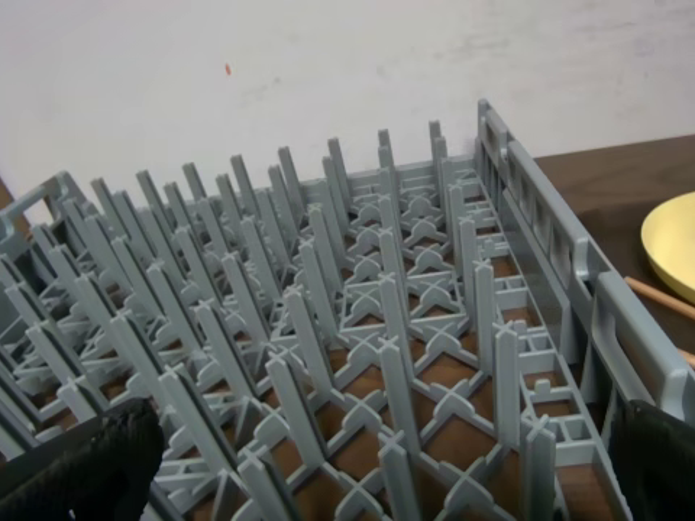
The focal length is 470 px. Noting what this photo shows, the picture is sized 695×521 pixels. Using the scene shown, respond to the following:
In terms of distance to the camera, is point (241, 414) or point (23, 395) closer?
point (241, 414)

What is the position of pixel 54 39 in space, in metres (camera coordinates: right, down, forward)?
(-0.329, -0.249, 0.549)

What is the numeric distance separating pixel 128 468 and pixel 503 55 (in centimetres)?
55.2

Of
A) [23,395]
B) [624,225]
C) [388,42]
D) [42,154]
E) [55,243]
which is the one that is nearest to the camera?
[23,395]

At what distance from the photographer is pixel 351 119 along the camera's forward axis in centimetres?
56.9

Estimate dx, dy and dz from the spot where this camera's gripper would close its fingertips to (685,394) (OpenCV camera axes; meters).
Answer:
(0.112, 0.013, 0.059)

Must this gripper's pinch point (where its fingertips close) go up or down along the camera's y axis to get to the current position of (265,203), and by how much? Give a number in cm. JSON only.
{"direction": "up", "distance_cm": 8.8}

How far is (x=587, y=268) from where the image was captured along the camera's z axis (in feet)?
0.775

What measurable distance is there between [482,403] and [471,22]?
41.9 cm

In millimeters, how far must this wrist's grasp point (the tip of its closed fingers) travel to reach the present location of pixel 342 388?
222

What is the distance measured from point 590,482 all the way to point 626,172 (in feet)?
1.259

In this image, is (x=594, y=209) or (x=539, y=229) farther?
(x=594, y=209)

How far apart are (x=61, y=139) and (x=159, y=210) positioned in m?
0.217

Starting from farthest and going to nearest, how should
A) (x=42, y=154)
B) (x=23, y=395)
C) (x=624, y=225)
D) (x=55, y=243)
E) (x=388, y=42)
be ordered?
(x=42, y=154), (x=388, y=42), (x=55, y=243), (x=624, y=225), (x=23, y=395)

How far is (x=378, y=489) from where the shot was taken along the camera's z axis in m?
0.234

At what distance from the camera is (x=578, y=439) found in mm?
240

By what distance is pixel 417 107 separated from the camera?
556 mm

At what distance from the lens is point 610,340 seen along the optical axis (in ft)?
0.670

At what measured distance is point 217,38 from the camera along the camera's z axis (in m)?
0.535

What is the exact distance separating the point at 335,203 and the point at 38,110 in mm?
393

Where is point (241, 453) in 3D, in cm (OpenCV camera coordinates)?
(-5.9, 10.8, 26.7)

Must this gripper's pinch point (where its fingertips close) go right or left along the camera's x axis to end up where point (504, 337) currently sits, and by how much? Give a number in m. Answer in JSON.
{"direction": "right", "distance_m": 0.065}

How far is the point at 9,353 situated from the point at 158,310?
125 millimetres

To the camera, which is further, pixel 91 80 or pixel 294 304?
pixel 91 80

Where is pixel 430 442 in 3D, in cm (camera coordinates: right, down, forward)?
(4.7, 10.2, 26.0)

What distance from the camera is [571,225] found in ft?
0.812

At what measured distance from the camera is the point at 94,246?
455 millimetres
